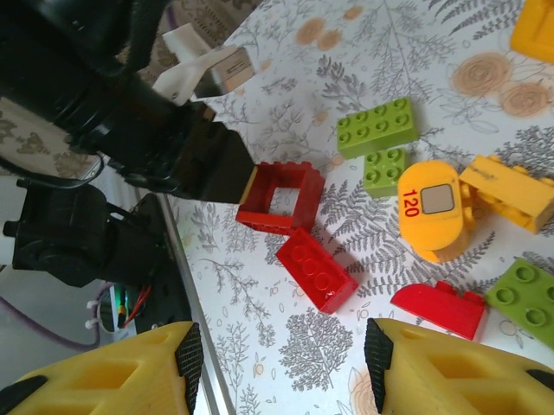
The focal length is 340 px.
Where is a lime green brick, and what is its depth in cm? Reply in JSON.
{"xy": [382, 127], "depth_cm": 27.3}
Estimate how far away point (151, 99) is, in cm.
21.9
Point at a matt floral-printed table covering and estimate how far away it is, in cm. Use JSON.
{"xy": [331, 60], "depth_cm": 36.4}
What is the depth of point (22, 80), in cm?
17.2
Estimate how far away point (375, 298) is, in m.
0.24
